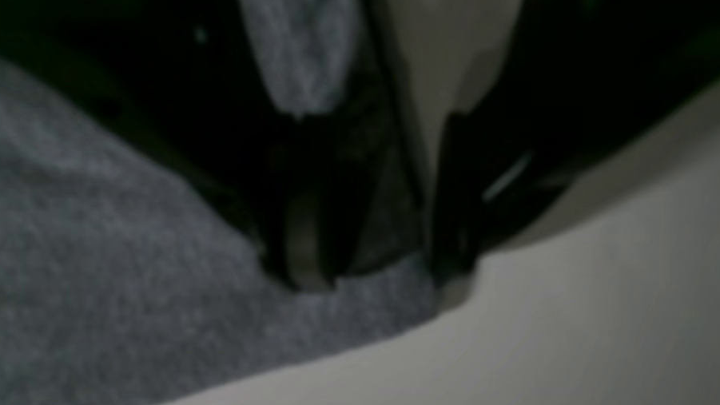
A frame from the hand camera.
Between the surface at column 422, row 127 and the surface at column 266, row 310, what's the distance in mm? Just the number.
78
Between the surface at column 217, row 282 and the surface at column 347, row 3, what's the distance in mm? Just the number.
93
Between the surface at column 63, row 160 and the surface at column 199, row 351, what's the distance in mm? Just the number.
69
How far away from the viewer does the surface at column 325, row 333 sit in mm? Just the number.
135
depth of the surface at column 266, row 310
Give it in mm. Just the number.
134
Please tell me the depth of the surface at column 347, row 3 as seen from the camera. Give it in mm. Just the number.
120
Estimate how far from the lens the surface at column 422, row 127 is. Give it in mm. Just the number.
125
